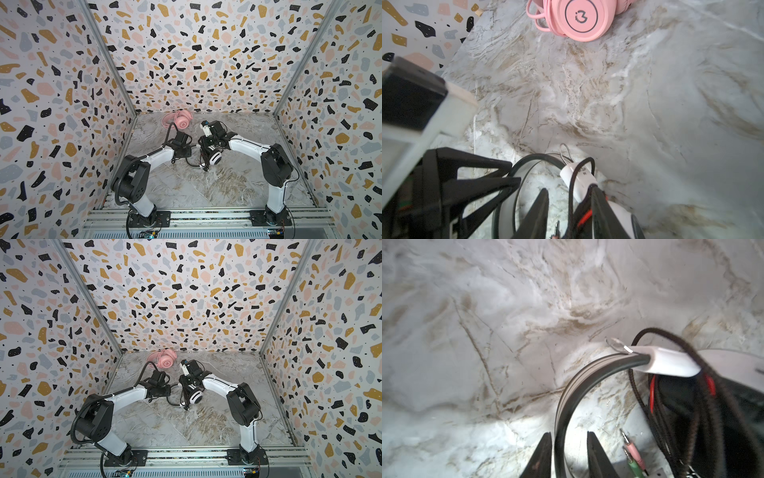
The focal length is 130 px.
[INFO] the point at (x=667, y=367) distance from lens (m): 0.090
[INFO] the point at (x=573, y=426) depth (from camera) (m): 0.145
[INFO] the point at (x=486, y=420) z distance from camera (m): 0.126
